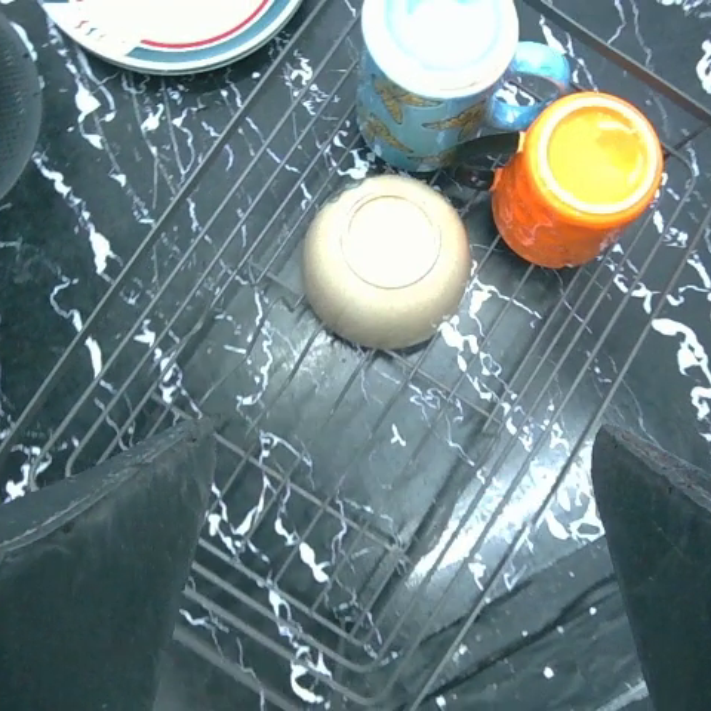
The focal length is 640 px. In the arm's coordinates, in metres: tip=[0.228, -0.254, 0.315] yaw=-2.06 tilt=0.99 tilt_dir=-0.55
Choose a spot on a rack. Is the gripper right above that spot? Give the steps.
Rack: at (397, 459)
Spot straight below the gripper: (367, 436)
Offset right in the image: about 0.021 m
Offset up in the image: about -0.016 m
Image right, in the arm's axes = (cos(yaw), sin(yaw)) = (cos(-2.06), sin(-2.06)) = (-0.470, -0.883)
Image up, in the arm's axes = (-sin(yaw), cos(yaw)) = (0.883, -0.470)
Move = offset right * image right + offset up * image up = 0.021 * (-0.470, -0.883) + (-0.016) * (0.883, -0.470) = (-0.024, -0.011) m
Target = tip + move = (0.228, -0.254) + (-0.024, -0.011) = (0.204, -0.265) m
Distance to move = sqrt((-0.024)^2 + (-0.011)^2) = 0.026 m
Lined up (within 0.02 m)? 0.026 >= 0.02, so no
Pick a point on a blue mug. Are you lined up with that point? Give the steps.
Blue mug: at (451, 70)
Spot straight below the gripper: (367, 436)
Offset right in the image: about 0.037 m
Offset up in the image: about 0.190 m
Image right, in the arm's axes = (cos(yaw), sin(yaw)) = (cos(-2.06), sin(-2.06)) = (-0.470, -0.883)
Image up, in the arm's axes = (-sin(yaw), cos(yaw)) = (0.883, -0.470)
Move = offset right * image right + offset up * image up = 0.037 * (-0.470, -0.883) + 0.190 * (0.883, -0.470) = (0.150, -0.122) m
Target = tip + move = (0.228, -0.254) + (0.150, -0.122) = (0.378, -0.376) m
Distance to move = sqrt(0.150^2 + (-0.122)^2) = 0.193 m
Lined up (within 0.02 m)? 0.193 >= 0.02, so no
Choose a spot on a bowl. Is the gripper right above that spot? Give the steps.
Bowl: at (384, 240)
Spot straight below the gripper: (367, 436)
Offset right in the image: about 0.006 m
Offset up in the image: about 0.113 m
Image right, in the arm's axes = (cos(yaw), sin(yaw)) = (cos(-2.06), sin(-2.06)) = (-0.470, -0.883)
Image up, in the arm's axes = (-sin(yaw), cos(yaw)) = (0.883, -0.470)
Move = offset right * image right + offset up * image up = 0.006 * (-0.470, -0.883) + 0.113 * (0.883, -0.470) = (0.097, -0.058) m
Target = tip + move = (0.228, -0.254) + (0.097, -0.058) = (0.325, -0.312) m
Distance to move = sqrt(0.097^2 + (-0.058)^2) = 0.113 m
Lined up (within 0.02 m)? 0.113 >= 0.02, so no
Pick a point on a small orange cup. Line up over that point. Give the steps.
Small orange cup: at (576, 184)
Spot straight below the gripper: (367, 436)
Offset right in the image: about 0.114 m
Offset up in the image: about 0.142 m
Image right, in the arm's axes = (cos(yaw), sin(yaw)) = (cos(-2.06), sin(-2.06)) = (-0.470, -0.883)
Image up, in the arm's axes = (-sin(yaw), cos(yaw)) = (0.883, -0.470)
Move = offset right * image right + offset up * image up = 0.114 * (-0.470, -0.883) + 0.142 * (0.883, -0.470) = (0.072, -0.167) m
Target = tip + move = (0.228, -0.254) + (0.072, -0.167) = (0.300, -0.421) m
Distance to move = sqrt(0.072^2 + (-0.167)^2) = 0.182 m
Already lined up (within 0.02 m)? 0.182 >= 0.02, so no
